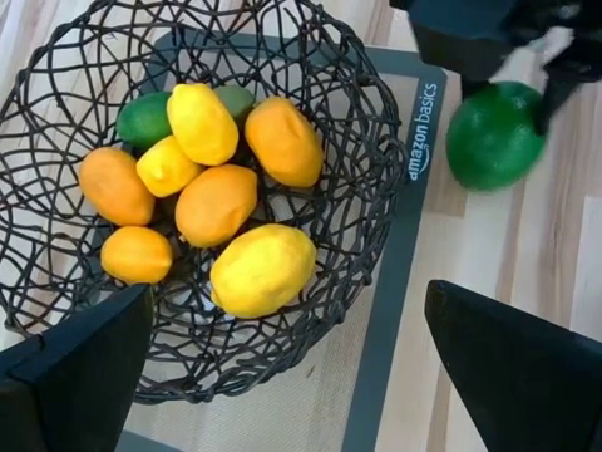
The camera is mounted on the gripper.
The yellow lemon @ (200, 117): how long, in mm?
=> 66 millimetres
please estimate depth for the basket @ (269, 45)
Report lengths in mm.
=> 407 millimetres
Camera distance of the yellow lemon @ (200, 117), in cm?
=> 30.1 centimetres
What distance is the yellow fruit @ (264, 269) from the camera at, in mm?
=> 290 millimetres
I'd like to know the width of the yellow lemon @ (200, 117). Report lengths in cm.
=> 4.4 centimetres
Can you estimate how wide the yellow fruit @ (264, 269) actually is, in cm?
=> 8.1 centimetres
